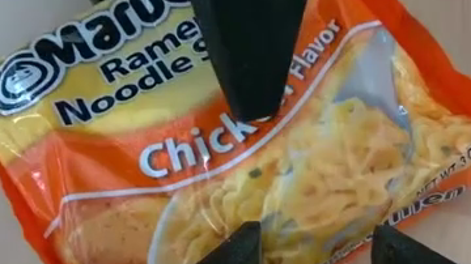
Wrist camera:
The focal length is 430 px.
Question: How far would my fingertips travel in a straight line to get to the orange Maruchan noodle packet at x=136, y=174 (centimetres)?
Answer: 4.9 centimetres

